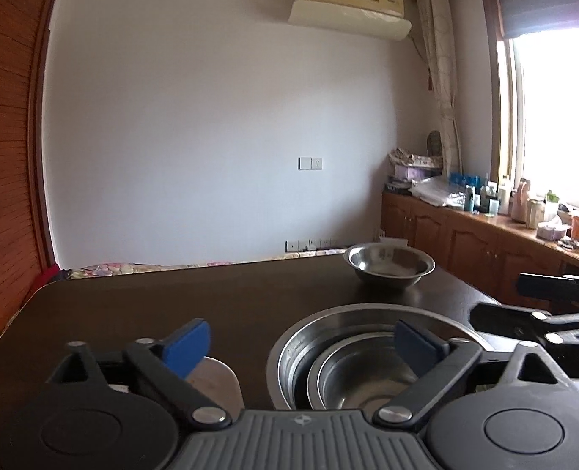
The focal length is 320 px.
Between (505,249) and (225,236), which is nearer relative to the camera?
(505,249)

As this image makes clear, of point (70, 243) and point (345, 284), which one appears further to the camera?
point (70, 243)

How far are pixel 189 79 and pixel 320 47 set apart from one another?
2.930 feet

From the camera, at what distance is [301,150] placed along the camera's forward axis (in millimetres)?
2037

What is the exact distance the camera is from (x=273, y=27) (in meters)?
1.778

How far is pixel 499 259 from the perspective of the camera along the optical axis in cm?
120.2

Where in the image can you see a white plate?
(217, 384)

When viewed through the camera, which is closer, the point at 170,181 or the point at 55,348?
the point at 55,348

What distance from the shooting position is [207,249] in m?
2.071

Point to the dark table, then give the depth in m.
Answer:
(153,304), 0.365 m

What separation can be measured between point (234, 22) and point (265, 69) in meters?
0.419

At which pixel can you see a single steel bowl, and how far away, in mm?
(390, 263), 451 mm

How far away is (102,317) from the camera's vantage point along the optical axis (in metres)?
0.327

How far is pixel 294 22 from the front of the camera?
1766mm

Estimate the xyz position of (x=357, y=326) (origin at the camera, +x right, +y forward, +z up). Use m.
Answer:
(0.052, 0.231, -0.070)

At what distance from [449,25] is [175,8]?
1.856 metres

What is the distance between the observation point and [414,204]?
1855 millimetres

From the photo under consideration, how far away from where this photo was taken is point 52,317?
1.037 ft

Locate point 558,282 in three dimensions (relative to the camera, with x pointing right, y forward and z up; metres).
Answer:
(0.195, 0.165, -0.032)

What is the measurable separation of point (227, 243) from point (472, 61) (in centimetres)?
205.4
